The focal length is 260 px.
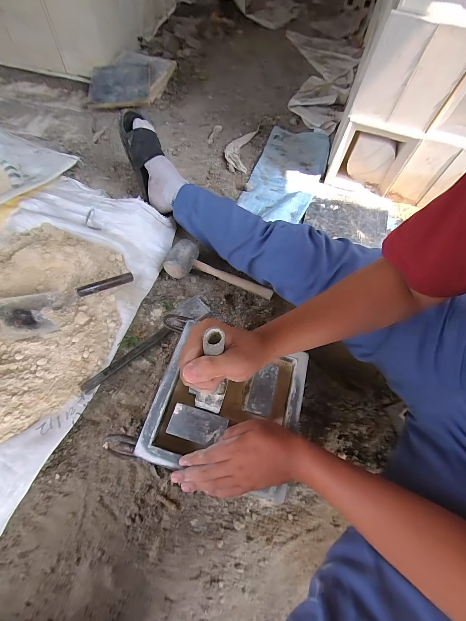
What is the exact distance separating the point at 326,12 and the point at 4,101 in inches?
86.06

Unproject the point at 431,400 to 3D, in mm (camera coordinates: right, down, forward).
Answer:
(281, 128, 370)

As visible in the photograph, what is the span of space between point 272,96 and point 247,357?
4.581ft

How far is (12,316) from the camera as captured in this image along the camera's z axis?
21.58 inches

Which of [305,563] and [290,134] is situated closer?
[305,563]

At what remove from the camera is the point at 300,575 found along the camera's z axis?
452 mm

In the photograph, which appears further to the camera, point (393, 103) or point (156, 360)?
point (393, 103)

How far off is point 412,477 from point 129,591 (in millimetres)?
475

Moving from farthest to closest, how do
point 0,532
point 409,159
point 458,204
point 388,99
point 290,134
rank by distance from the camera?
point 290,134, point 409,159, point 388,99, point 0,532, point 458,204

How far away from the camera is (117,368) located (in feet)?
1.857

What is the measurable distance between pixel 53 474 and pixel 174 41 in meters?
1.793

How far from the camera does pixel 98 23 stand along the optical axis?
1.042 metres

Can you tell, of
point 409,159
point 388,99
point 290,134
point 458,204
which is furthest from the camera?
point 290,134

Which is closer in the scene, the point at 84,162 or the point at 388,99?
the point at 388,99

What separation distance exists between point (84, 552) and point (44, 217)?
2.590ft

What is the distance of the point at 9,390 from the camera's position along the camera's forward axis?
0.500 metres

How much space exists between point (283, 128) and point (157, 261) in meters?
0.817

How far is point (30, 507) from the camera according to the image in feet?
1.516

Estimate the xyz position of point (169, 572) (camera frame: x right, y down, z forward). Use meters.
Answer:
(-0.106, 0.443, 0.440)

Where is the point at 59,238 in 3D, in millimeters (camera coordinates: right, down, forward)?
(-473, -197, 711)

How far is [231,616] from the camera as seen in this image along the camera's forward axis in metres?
0.422

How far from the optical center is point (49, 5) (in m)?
0.932

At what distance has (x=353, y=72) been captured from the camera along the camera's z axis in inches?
53.73
